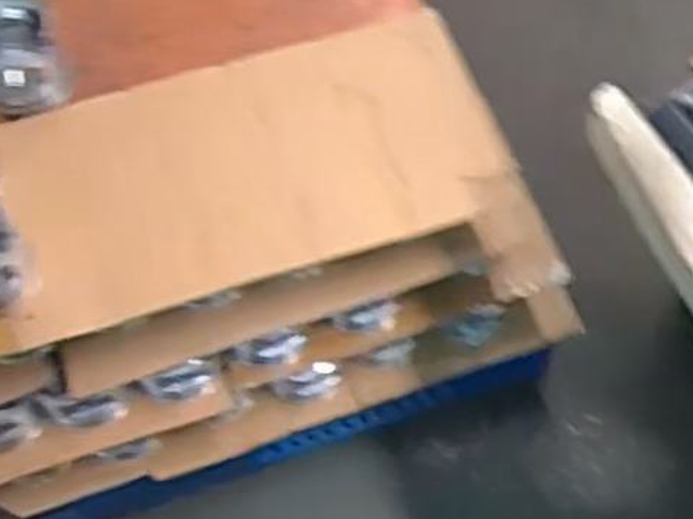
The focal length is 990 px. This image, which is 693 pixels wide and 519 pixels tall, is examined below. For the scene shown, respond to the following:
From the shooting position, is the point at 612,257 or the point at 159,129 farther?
the point at 612,257

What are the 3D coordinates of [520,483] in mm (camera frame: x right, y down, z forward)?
(261, 336, 1467)

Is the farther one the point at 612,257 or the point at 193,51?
the point at 612,257

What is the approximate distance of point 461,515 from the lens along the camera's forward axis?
144.6 cm

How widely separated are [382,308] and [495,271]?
0.497ft

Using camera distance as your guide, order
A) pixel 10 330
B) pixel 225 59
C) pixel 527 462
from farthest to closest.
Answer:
pixel 527 462 → pixel 225 59 → pixel 10 330

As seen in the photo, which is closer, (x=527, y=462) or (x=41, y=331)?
(x=41, y=331)

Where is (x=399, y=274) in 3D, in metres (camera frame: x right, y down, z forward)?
(0.064, 0.018, 1.184)

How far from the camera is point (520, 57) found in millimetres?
1772

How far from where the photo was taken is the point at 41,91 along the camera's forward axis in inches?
46.82

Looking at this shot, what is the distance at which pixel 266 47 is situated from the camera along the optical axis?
124.4 centimetres

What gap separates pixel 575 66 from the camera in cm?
173.3

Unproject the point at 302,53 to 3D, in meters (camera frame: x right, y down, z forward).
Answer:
(-0.054, -0.255, 1.223)

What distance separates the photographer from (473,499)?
1.453m

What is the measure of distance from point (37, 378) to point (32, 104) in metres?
0.325

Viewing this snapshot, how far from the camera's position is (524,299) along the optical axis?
1.353 m

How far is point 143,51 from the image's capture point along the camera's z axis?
1.234m

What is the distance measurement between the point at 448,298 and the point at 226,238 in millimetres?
316

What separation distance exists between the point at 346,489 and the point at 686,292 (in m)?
0.736

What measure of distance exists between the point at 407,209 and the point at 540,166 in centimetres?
67.1

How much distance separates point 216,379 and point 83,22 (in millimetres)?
483

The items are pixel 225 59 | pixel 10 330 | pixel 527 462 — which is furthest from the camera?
pixel 527 462

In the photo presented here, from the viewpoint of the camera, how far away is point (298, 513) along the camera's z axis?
1443 millimetres
